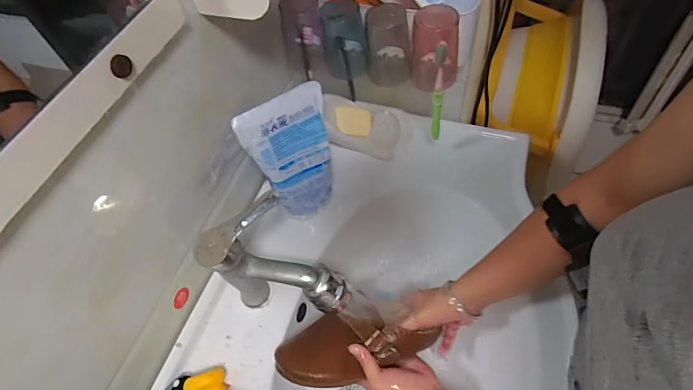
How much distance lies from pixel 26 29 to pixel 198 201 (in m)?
2.458

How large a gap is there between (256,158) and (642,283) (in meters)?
0.440

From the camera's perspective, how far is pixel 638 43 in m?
1.209

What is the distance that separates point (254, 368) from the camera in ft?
1.790

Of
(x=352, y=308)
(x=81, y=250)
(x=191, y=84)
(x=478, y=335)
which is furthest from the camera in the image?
(x=478, y=335)

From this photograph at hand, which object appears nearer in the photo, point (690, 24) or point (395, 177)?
point (395, 177)

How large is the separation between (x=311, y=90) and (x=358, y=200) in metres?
0.212

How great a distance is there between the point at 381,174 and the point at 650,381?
50.6 cm

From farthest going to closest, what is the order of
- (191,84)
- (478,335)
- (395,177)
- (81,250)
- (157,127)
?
(395,177)
(478,335)
(191,84)
(157,127)
(81,250)

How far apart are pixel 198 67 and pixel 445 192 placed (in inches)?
16.50

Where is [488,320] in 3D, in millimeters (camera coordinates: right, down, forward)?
(210, 185, 606)

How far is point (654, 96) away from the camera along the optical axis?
121.1cm

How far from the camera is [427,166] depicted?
723mm

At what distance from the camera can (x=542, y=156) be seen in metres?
0.819

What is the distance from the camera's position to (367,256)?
0.716 metres

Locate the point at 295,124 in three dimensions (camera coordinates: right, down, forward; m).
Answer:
(-0.069, -0.095, 0.552)

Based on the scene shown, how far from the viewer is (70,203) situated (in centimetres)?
37.3

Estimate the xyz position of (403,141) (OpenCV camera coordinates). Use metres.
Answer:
(0.106, -0.098, 0.755)

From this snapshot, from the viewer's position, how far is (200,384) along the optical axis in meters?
0.494

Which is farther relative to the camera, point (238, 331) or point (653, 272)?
point (238, 331)

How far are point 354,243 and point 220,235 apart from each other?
0.300 m

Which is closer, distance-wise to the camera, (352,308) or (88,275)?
(88,275)

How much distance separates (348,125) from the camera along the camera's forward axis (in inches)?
28.51
